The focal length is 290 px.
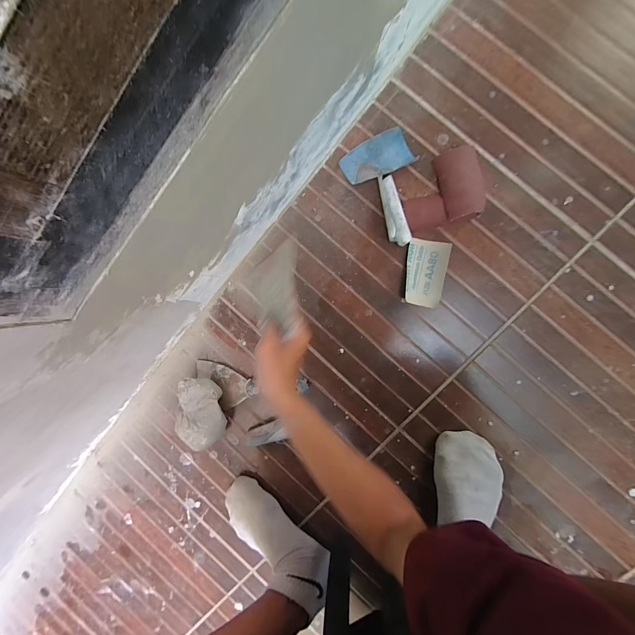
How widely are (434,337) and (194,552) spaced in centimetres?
60.9

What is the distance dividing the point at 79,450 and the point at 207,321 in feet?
1.09

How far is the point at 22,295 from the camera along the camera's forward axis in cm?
23.0

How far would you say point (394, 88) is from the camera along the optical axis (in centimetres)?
44.3

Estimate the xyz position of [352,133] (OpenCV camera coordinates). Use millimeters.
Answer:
(55, -290, 460)

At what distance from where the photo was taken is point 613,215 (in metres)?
0.41

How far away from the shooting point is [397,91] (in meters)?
0.44

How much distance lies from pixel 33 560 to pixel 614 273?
1.21 metres

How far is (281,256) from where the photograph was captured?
0.49m

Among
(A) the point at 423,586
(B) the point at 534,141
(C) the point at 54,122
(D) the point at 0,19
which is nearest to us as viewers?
(D) the point at 0,19

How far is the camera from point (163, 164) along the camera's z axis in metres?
0.25

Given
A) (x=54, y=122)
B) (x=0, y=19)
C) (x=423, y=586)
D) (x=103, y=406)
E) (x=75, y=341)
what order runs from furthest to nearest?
1. (x=103, y=406)
2. (x=75, y=341)
3. (x=423, y=586)
4. (x=54, y=122)
5. (x=0, y=19)

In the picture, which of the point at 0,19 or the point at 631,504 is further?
the point at 631,504

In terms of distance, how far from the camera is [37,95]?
155mm

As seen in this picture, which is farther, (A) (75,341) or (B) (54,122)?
(A) (75,341)

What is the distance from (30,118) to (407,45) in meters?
0.48

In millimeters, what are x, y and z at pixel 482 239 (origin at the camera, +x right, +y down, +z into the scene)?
(250, -119, 443)

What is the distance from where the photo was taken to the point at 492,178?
0.43 meters

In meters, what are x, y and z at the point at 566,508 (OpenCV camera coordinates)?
(0.385, 0.295, 0.450)

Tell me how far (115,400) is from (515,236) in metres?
0.70

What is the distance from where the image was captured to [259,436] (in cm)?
50.0

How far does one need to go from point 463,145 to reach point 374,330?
0.31 m
